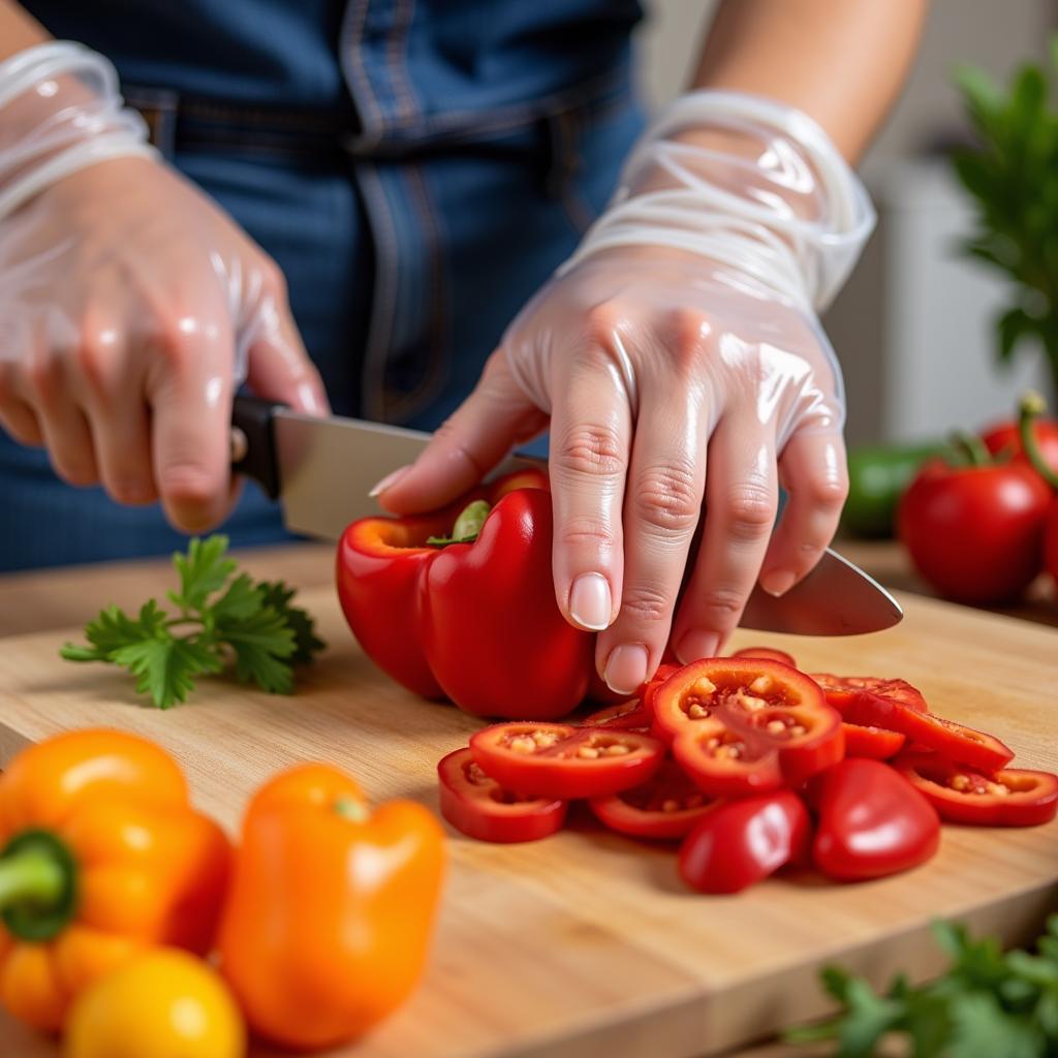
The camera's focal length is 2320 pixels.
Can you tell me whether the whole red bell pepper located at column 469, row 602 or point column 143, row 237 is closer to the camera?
For the whole red bell pepper located at column 469, row 602 versus point column 143, row 237, closer to the camera is the whole red bell pepper located at column 469, row 602.

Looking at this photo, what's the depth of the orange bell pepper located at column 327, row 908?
The estimated depth of the orange bell pepper located at column 327, row 908 from the camera is 51.7 centimetres.

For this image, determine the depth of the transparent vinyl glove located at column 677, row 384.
The distance between the camera and the transparent vinyl glove located at column 677, row 384 comes out to 71.4 centimetres.

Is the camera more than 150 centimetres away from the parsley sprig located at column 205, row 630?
nope

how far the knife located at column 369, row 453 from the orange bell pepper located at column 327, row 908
The distance from the knife located at column 369, row 453 to the orange bell pepper located at column 327, row 908 is 31.1 centimetres.

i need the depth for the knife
Seen from the camera, the knife lies at a depth of 80.7 centimetres.

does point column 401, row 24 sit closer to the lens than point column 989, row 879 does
nope

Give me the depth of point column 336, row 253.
Point column 336, row 253 appears at a camera distance of 96.1 centimetres.

